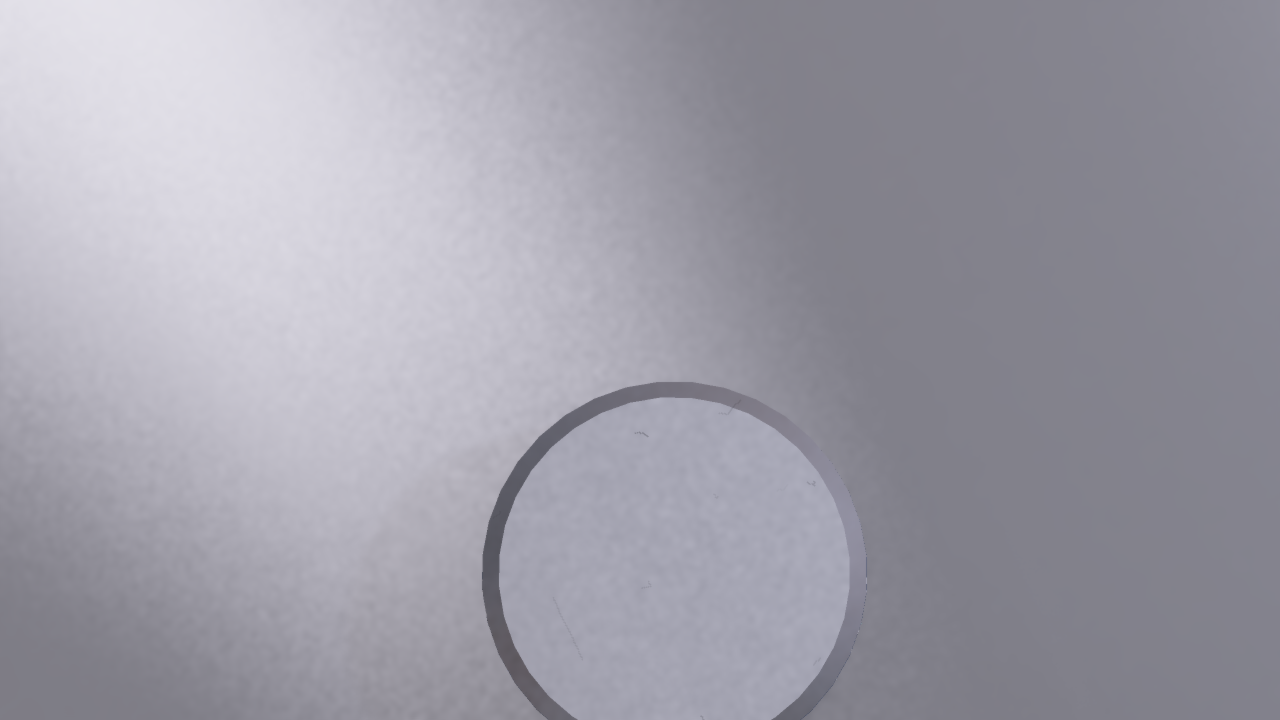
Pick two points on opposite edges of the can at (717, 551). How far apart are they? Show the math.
True size ≈ 8.4 cm
Edge pixels: (483, 551), (865, 551)
Size in pixels = 865 - 483 = 382 px
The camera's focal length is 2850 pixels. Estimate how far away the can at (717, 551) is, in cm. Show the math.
Distance = focal length * true size / size in pixels = 2850 * 8.4 / 382 = 62.7 cm
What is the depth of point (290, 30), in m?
0.68
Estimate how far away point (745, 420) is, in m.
0.63
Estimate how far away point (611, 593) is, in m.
0.62
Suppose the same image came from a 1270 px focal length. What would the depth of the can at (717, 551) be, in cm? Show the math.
Distance = focal length * true size / size in pixels = 1270 * 8.4 / 382 = 27.9 cm
